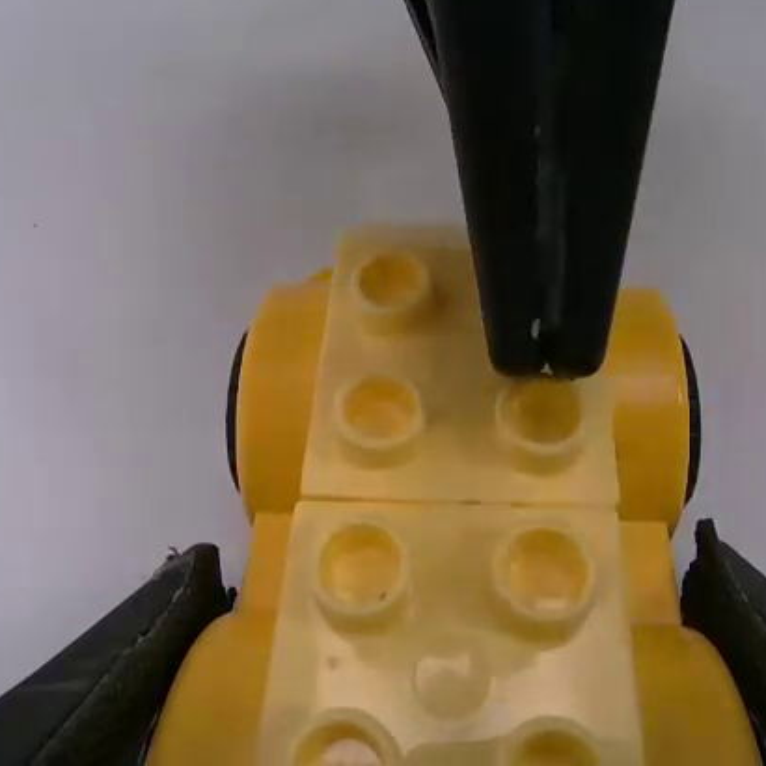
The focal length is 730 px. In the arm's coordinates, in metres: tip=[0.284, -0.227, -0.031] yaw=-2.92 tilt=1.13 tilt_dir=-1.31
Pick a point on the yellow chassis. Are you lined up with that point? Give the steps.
Yellow chassis: at (459, 530)
Where the gripper would land if it went straight down: (440, 589)
Gap right in the image ~ 0.004 m
Gap up in the image ~ -0.005 m (as if seen from straight overhead; perspective puts the point's pixel above the landing spot)
Image right, in the arm's axes = (cos(yaw), sin(yaw)) = (cos(-2.92), sin(-2.92)) = (-0.976, -0.220)
Image up, in the arm's axes = (-sin(yaw), cos(yaw)) = (0.220, -0.976)
Move = gap right * image right + gap up * image up = 0.004 * (-0.976, -0.220) + (-0.005) * (0.220, -0.976) = (-0.005, 0.004) m
Goal = tip + move = (0.284, -0.227) + (-0.005, 0.004) = (0.279, -0.223) m
Length of the move = sqrt((-0.005)**2 + 0.004**2) = 0.006 m
Lined up (within 0.02 m)? 0.006 < 0.02, so yes
